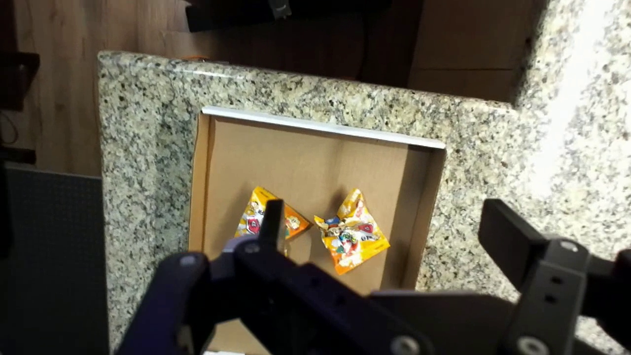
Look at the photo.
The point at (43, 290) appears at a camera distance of 157.2 cm.
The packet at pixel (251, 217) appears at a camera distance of 50.6 cm.
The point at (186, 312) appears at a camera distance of 8.7 cm.
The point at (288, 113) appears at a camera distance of 49.8 cm.
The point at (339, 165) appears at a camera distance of 51.5 cm.
